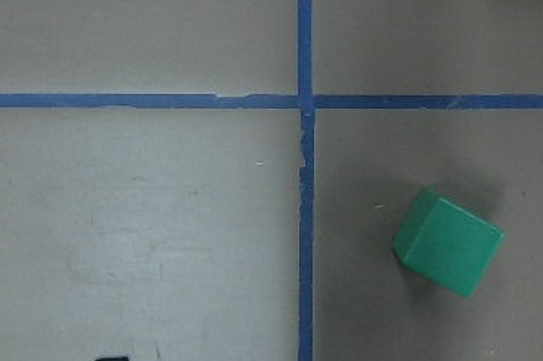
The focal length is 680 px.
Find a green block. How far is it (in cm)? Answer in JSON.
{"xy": [445, 242], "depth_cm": 42.9}
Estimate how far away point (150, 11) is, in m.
0.470
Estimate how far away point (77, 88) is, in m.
0.473
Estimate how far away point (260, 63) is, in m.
0.473
